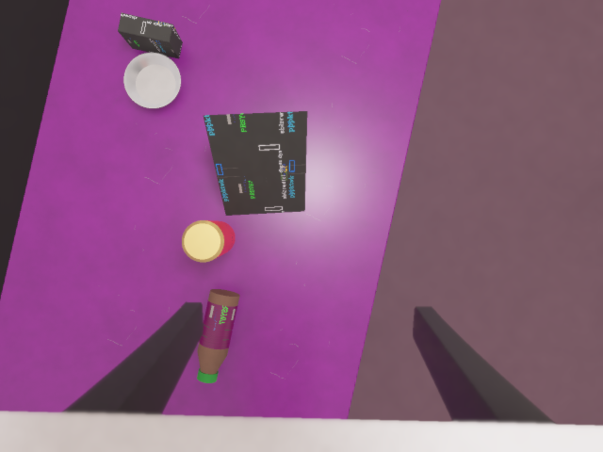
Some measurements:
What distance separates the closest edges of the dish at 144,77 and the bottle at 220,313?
28.8 cm
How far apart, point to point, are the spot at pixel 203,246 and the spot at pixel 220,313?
13.6 cm
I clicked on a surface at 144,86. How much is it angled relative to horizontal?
0 deg
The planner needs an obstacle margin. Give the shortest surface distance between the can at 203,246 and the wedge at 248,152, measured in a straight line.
1.1 cm
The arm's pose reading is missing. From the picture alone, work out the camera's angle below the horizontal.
87 deg
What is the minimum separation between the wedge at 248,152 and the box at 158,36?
14.5 cm
